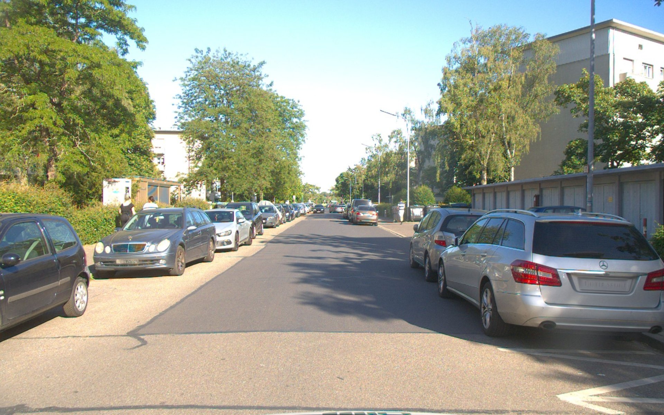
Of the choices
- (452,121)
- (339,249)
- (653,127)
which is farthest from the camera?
(452,121)

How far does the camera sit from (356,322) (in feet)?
24.2

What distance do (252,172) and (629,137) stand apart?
37557 millimetres

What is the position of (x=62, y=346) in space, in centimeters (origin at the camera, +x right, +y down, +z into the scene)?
(-307, 151, 622)

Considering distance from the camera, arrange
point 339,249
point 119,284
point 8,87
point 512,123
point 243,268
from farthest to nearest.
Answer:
point 512,123
point 8,87
point 339,249
point 243,268
point 119,284

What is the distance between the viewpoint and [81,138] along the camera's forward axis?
2463cm

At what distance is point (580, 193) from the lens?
26.5 m

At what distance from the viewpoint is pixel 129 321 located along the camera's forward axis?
295 inches

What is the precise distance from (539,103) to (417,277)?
4695 centimetres

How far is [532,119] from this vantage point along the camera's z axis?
5000 centimetres

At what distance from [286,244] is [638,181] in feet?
45.3

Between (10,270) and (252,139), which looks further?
(252,139)

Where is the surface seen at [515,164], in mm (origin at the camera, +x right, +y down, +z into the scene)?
(18049, -3846, 56569)

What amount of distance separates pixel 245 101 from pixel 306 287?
180 feet

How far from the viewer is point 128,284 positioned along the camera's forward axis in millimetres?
11394

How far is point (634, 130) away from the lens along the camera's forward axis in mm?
34253

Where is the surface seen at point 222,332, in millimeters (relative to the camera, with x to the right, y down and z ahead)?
(-1394, 1484, 6795)

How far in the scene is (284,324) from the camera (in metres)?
7.25

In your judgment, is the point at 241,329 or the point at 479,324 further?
the point at 479,324

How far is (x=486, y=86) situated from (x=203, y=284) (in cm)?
4665

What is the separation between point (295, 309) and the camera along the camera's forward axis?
817cm

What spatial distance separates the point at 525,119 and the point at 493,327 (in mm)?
44174

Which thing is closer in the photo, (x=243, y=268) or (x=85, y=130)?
(x=243, y=268)
